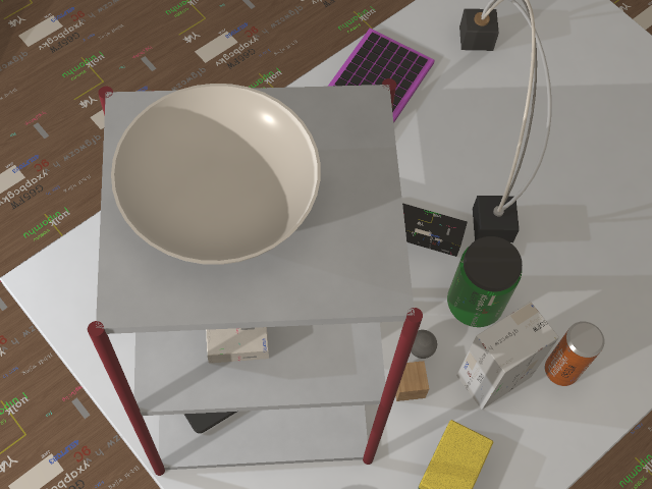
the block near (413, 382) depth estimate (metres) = 1.42
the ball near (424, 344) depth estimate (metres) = 1.45
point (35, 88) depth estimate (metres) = 2.69
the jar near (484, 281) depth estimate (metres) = 1.38
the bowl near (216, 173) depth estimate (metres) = 0.98
